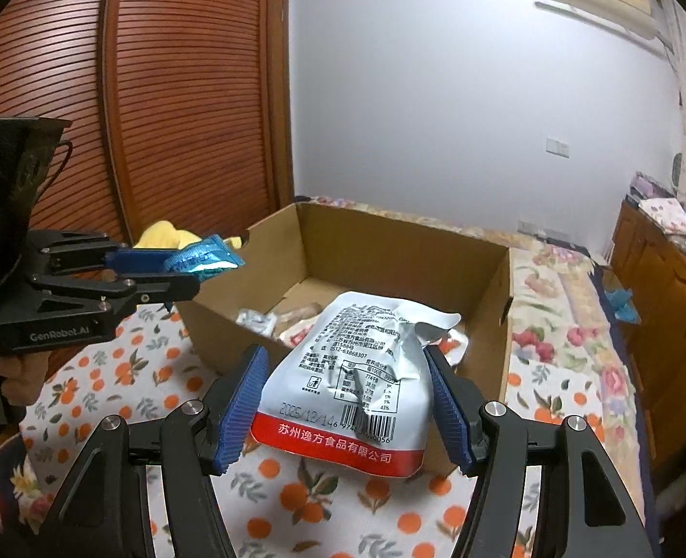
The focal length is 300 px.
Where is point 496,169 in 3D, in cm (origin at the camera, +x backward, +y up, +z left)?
(-167.9, 71.3, -101.3)

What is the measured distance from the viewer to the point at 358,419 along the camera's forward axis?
9.8 cm

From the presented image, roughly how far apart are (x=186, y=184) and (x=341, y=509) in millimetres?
992

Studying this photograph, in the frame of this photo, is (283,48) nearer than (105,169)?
No

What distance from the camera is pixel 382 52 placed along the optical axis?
1.551 metres

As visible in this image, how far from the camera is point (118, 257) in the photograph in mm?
158

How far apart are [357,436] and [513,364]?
0.309 metres

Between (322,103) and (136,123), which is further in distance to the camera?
(322,103)

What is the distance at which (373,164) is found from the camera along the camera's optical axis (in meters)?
2.036

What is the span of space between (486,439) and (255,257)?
345 millimetres

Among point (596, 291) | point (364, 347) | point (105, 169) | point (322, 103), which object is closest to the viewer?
point (364, 347)

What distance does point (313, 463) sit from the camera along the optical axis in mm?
232

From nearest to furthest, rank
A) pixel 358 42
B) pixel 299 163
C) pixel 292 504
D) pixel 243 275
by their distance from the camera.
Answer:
pixel 292 504 < pixel 243 275 < pixel 358 42 < pixel 299 163

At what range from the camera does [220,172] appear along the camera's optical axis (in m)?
0.996

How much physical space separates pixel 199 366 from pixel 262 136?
1.101m

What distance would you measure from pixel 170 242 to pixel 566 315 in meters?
1.179

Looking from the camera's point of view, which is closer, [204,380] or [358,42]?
[204,380]

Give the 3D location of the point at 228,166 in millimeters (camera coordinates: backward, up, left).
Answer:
(-1023, 427, 441)

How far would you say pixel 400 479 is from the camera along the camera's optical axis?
21.7 cm

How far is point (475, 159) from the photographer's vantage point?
1.708 m

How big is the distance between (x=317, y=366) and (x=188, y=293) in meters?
0.112

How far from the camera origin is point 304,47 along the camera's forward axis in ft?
5.608

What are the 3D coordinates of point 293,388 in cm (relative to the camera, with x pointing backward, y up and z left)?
(-10.5, -4.1, 1.8)
